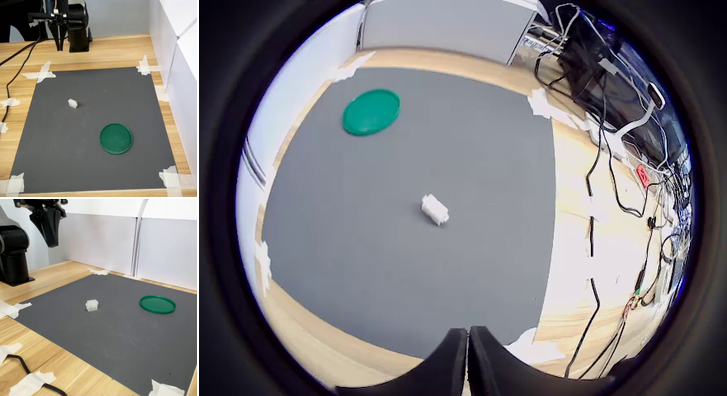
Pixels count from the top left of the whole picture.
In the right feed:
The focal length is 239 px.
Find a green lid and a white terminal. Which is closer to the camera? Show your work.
Green lid: pixel (371, 112), depth: about 25.9 cm
White terminal: pixel (436, 210), depth: about 21.4 cm
Depths: 21.4 < 25.9
Closer to the camera: white terminal
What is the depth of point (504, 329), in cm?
20.5
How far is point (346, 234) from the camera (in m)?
0.206
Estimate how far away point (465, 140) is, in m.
0.271
